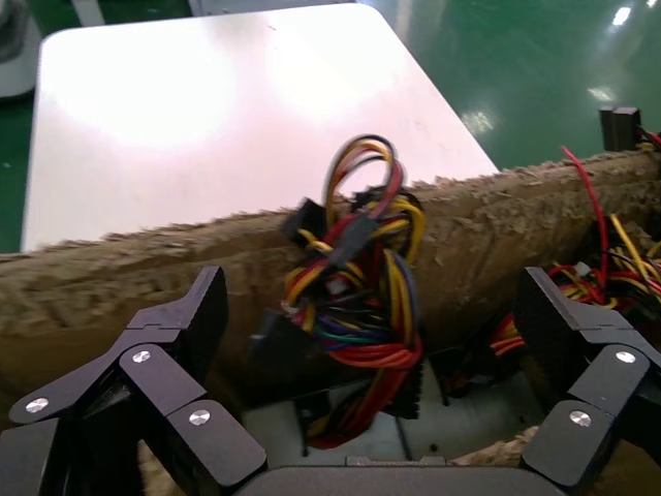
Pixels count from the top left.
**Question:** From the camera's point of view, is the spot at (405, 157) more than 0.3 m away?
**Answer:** Yes

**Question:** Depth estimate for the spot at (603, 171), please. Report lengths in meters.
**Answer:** 0.205 m

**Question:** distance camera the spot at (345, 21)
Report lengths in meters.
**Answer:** 0.828 m

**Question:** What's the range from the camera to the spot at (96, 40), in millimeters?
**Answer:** 770 mm

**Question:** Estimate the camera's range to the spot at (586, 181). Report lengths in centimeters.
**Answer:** 19.6 cm

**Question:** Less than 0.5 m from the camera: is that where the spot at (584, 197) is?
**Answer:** Yes

